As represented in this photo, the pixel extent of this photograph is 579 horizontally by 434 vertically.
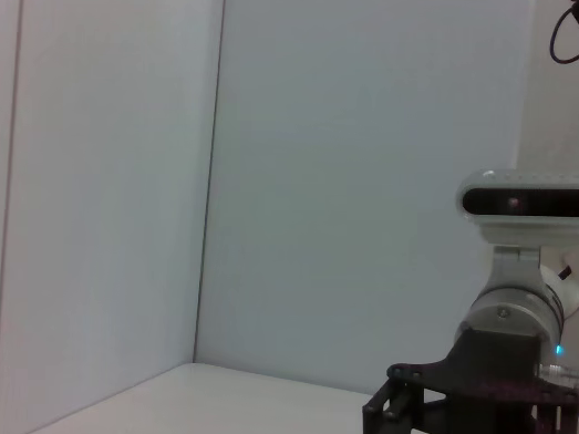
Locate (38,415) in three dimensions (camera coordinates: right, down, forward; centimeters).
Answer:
(-23.8, 18.9, 63.5)

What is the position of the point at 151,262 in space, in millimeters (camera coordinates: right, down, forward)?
(-167, 56, 810)

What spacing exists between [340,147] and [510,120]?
0.21m

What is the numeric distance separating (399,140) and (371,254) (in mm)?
148

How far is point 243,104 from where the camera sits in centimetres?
92.6

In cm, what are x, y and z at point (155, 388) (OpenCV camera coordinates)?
(-16.2, 20.7, 81.0)

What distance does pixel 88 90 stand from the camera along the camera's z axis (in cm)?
65.5

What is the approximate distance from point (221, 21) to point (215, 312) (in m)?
0.41

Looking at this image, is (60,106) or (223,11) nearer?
(60,106)

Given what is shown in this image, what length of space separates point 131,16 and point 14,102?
205 mm

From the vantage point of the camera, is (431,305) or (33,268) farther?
(431,305)

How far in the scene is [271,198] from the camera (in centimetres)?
90.9

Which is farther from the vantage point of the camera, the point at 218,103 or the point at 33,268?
the point at 218,103

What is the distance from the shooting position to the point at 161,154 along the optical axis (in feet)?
2.66

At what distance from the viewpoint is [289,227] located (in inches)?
35.45

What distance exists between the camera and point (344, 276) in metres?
0.88

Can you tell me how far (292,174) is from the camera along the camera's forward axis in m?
0.90

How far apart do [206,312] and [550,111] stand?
115.9cm

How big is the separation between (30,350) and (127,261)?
0.17 meters

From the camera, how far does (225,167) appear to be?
3.063 ft

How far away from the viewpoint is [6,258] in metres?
0.57
